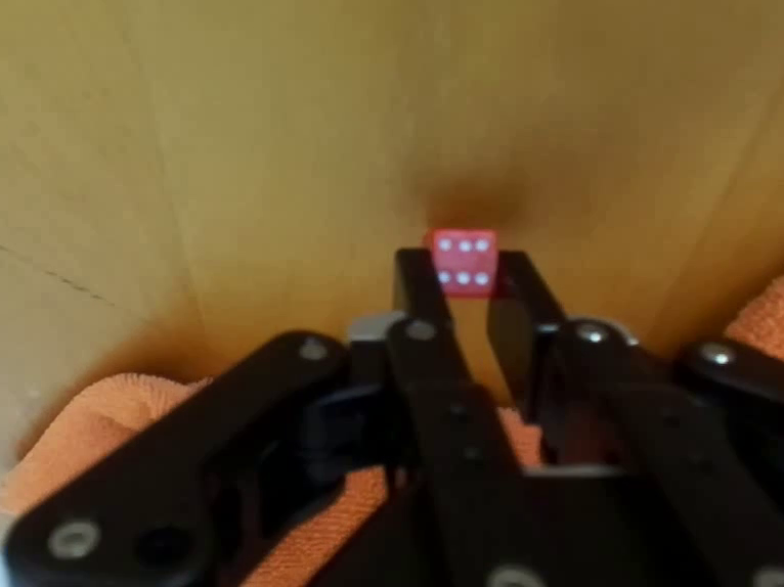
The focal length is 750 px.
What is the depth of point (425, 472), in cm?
8.6
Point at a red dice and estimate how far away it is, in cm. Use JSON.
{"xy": [473, 262], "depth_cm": 16.8}
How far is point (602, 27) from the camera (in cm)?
13.7
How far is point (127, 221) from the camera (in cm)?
19.2
